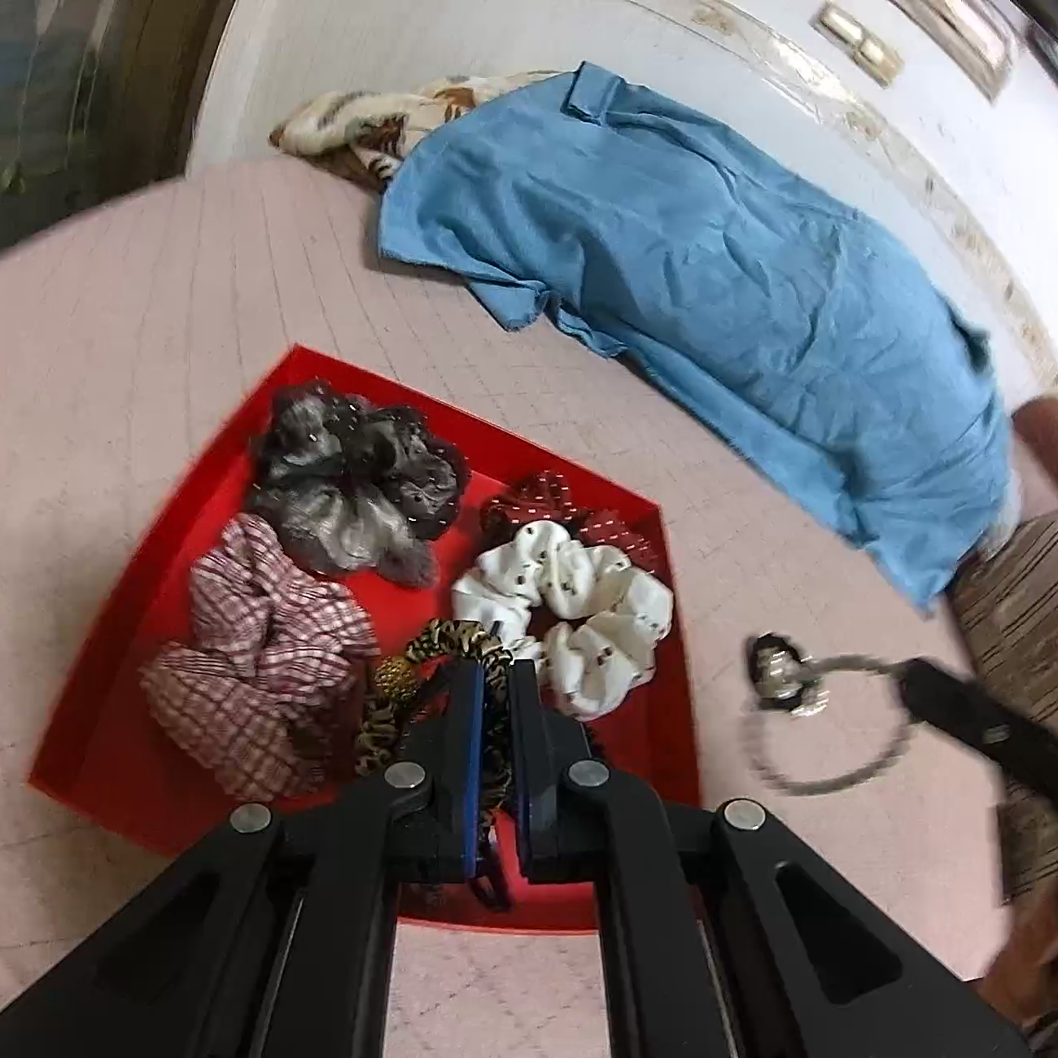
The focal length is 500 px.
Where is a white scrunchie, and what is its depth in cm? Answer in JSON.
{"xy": [593, 662], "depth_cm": 18.9}
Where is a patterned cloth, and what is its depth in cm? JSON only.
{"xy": [250, 699], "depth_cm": 13.3}
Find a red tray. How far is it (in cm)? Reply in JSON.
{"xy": [105, 758], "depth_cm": 11.8}
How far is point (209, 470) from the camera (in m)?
0.182
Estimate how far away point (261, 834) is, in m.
0.063
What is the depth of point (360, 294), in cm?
37.0
